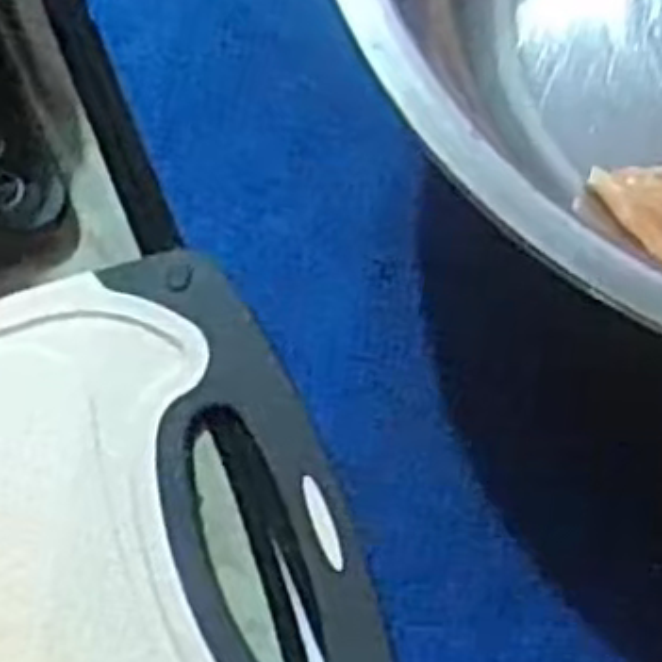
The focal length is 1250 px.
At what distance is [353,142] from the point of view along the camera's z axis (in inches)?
18.26

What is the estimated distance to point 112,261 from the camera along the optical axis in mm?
464

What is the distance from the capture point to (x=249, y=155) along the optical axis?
0.471 m

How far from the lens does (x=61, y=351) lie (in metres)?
0.455

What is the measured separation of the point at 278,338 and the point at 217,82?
10.5 centimetres

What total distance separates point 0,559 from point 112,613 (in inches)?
1.66

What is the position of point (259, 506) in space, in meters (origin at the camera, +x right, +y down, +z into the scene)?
(-0.024, 0.061, 0.439)

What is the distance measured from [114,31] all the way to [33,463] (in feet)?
0.550

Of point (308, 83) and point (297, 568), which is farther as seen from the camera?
point (308, 83)

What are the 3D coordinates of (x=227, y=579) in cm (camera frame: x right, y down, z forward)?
(-3.5, 8.5, 43.5)

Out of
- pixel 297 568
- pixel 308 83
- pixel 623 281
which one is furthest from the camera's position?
pixel 308 83

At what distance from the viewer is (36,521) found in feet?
1.445

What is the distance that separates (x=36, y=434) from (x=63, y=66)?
14.0cm

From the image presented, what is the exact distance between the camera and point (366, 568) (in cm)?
42.7

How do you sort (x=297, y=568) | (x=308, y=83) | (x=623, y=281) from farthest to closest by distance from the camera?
1. (x=308, y=83)
2. (x=297, y=568)
3. (x=623, y=281)

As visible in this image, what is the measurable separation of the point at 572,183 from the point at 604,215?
16 mm

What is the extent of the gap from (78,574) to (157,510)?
0.033 metres

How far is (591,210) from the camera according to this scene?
443 millimetres

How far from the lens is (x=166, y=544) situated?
43.8 centimetres

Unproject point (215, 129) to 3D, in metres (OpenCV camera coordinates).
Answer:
(-0.042, -0.075, 0.477)

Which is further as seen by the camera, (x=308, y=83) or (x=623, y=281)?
(x=308, y=83)

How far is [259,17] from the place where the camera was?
48.7cm
